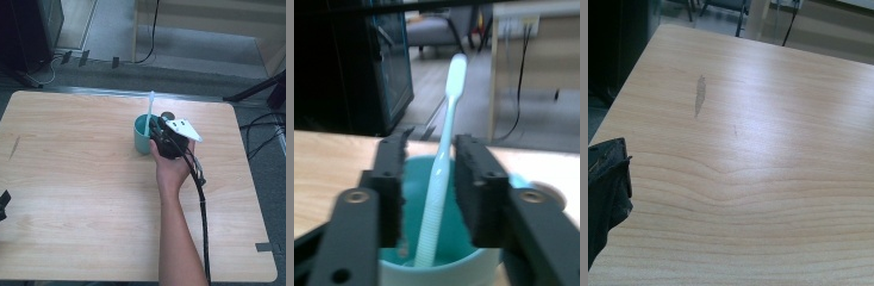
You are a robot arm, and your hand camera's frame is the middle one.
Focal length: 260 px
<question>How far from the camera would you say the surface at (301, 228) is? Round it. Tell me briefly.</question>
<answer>From where the picture was taken, the surface at (301, 228) is about 0.25 meters away.</answer>
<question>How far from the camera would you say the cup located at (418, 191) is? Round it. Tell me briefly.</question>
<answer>From where the picture was taken, the cup located at (418, 191) is about 0.19 meters away.</answer>
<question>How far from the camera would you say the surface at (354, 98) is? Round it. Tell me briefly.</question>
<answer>From where the picture was taken, the surface at (354, 98) is about 1.42 meters away.</answer>
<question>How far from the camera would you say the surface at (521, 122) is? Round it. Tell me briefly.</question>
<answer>From where the picture was taken, the surface at (521, 122) is about 1.81 meters away.</answer>
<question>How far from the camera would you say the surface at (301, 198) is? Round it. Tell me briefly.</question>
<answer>From where the picture was taken, the surface at (301, 198) is about 0.29 meters away.</answer>
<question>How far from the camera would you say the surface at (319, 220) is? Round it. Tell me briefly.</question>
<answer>From where the picture was taken, the surface at (319, 220) is about 0.26 meters away.</answer>
